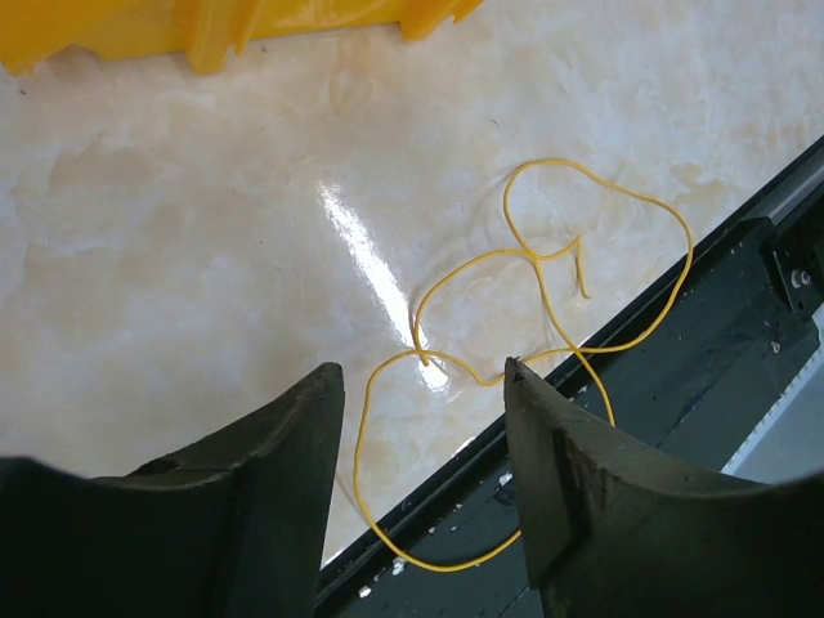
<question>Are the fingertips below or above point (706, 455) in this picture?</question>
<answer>Above.</answer>
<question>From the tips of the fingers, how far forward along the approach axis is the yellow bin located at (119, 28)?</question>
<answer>7.3cm.</answer>
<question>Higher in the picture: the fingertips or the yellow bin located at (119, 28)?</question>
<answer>The yellow bin located at (119, 28).</answer>
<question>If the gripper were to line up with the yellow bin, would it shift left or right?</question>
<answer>Left.</answer>
